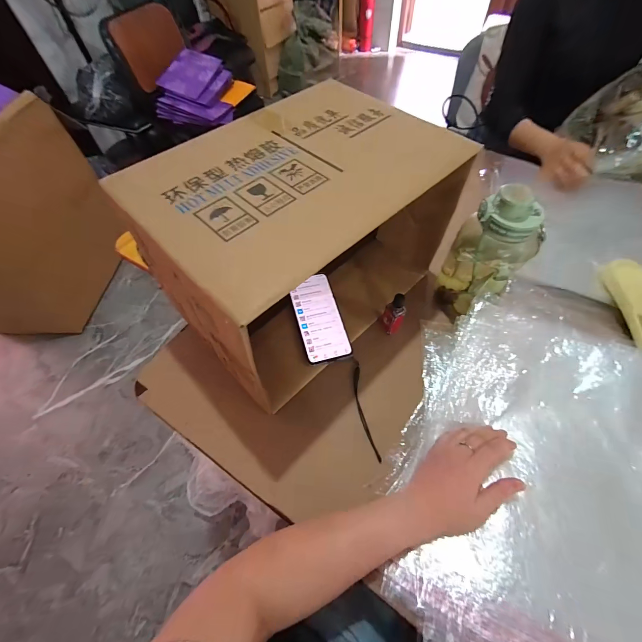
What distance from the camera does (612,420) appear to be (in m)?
0.409

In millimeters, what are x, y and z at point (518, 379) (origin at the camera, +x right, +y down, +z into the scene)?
(283, 84, 448)

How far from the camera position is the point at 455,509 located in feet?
1.187

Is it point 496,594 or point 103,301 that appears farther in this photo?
point 103,301

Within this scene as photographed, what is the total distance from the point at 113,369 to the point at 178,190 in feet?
3.938

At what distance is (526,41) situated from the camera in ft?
2.566

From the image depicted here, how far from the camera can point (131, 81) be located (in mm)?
1387

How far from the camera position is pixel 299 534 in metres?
0.365

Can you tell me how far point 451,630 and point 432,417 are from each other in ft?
0.721

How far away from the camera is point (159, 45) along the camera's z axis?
140.8 cm

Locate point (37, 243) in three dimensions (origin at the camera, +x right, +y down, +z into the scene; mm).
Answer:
(-1168, -319, 1287)

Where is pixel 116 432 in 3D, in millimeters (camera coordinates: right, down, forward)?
(-748, 407, 1142)

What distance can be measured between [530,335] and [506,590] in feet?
1.035

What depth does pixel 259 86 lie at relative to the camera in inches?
90.22

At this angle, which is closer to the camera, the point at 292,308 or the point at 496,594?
the point at 496,594

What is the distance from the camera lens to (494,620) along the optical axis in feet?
1.026

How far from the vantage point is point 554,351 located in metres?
0.456

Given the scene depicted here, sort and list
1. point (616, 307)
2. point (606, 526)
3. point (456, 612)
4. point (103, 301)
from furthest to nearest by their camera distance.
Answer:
point (103, 301) > point (616, 307) > point (606, 526) > point (456, 612)

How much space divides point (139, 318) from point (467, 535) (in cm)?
144.8

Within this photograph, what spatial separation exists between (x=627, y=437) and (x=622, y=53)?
3.011ft

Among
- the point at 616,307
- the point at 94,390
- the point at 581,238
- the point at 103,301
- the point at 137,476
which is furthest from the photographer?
the point at 103,301

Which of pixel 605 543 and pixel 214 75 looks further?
pixel 214 75

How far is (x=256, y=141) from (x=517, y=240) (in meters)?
0.372
